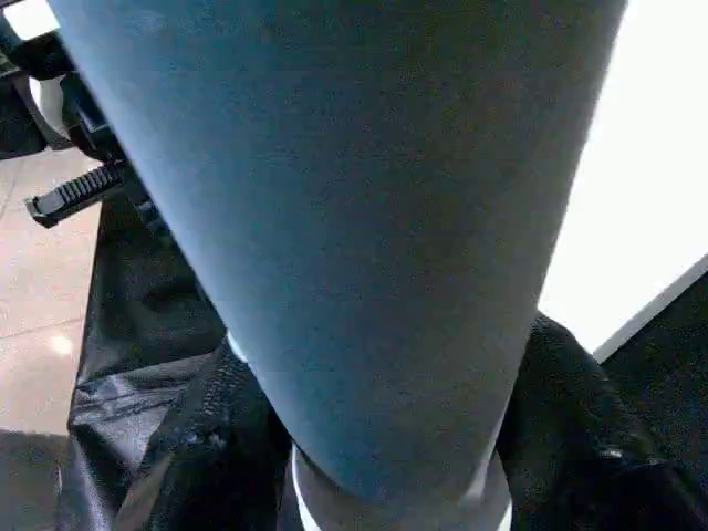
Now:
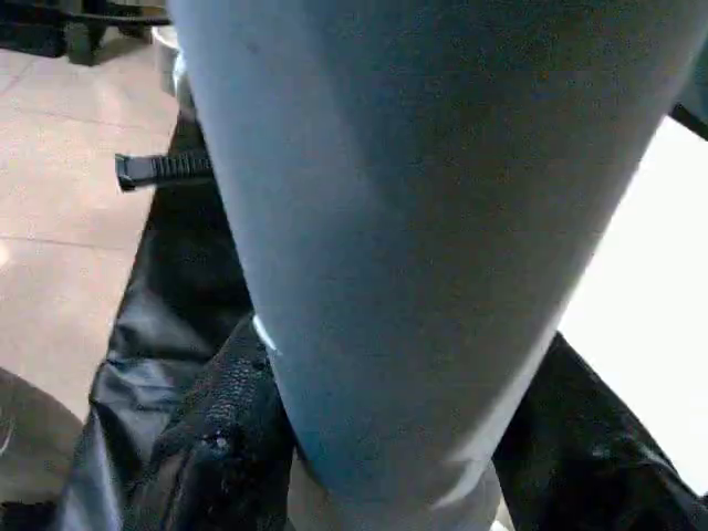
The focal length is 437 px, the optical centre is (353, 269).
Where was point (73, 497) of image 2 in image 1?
[64, 511]
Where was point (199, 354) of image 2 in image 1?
[160, 356]
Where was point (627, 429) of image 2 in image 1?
on the gripper
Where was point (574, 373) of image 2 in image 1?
on the gripper
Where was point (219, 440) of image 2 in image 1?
on the gripper
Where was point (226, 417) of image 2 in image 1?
on the gripper
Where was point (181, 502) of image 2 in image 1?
on the gripper
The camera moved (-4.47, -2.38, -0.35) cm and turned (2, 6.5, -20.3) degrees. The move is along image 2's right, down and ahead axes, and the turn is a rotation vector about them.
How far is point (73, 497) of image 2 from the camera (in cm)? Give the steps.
In image 1: (64, 511)
Lens distortion: small
Corrected for the turn = (64, 511) rotated by (-2, -6.5, 20.3) degrees = (-99, 417)
Shift in x = -99 - 73 = -172 px
Pixels from centre = -99 - 353 = -452 px
Depth = (focal length × move right - pixels from centre × move ahead) / shift = (437 × (-4.47) - (-452) × (-0.35)) / (-172) = (-1953.39 - 158.2) / (-172) = -2111.59 / (-172) = 12.3 cm
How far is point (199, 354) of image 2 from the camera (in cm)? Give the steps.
In image 1: (160, 356)
Lens distortion: small
Corrected for the turn = (160, 356) rotated by (-2, -6.5, 20.3) degrees = (74, 291)
Shift in x = 74 - 199 = -125 px
Pixels from centre = 74 - 353 = -279 px
Depth = (focal length × move right - pixels from centre × move ahead) / shift = (437 × (-4.47) - (-279) × (-0.35)) / (-125) = (-1953.39 - 97.65) / (-125) = -2051.04 / (-125) = 16.4 cm
